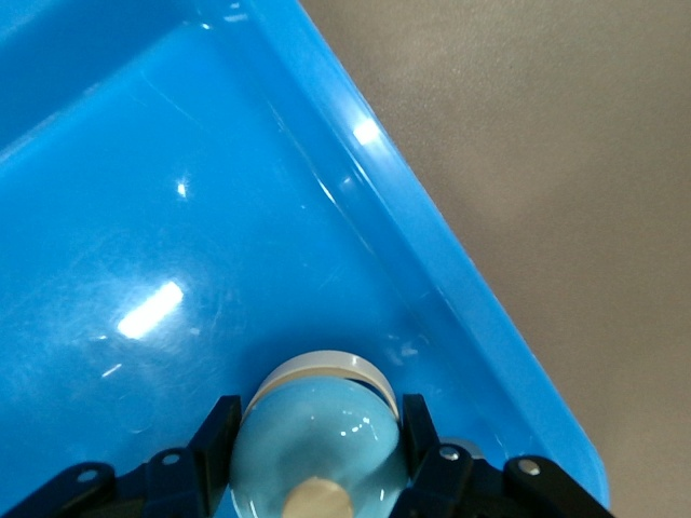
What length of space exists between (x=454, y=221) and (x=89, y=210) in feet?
0.47

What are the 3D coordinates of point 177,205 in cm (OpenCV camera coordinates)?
(-6.6, -2.1, 16.2)

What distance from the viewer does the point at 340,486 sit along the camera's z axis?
0.11 metres

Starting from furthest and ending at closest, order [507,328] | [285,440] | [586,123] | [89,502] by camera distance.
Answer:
[586,123] > [507,328] > [285,440] > [89,502]

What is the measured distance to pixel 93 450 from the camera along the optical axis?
0.558ft

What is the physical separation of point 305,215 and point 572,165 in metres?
0.11

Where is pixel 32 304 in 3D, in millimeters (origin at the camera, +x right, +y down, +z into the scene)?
(-125, 18, 164)

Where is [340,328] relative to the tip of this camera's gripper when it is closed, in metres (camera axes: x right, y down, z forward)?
(0.008, -0.033, 0.003)

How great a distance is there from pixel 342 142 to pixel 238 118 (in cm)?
4.9

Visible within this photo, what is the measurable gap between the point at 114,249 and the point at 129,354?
4.2 cm

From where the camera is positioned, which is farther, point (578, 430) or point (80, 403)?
point (80, 403)

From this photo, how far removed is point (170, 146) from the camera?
16.0 cm

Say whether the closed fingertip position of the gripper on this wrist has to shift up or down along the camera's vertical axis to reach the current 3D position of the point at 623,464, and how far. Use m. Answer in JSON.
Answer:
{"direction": "down", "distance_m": 0.027}

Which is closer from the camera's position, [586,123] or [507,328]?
[507,328]

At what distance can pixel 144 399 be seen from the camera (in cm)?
16.9

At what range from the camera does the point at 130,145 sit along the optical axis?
0.16 metres

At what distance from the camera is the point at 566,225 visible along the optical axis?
167 millimetres

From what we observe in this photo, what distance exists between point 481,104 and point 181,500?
16.1 centimetres

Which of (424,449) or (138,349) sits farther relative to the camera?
(138,349)

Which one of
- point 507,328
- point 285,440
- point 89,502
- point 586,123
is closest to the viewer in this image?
point 89,502

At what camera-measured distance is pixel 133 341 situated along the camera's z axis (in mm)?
166

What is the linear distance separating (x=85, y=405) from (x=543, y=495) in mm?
169

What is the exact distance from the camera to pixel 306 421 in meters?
0.12

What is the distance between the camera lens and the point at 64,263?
163 mm

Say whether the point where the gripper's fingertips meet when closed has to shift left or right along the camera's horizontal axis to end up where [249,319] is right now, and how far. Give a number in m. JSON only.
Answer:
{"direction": "left", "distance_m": 0.028}

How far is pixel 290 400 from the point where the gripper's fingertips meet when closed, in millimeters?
45

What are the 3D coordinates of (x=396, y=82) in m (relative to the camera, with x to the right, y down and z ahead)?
(0.019, -0.069, 0.161)
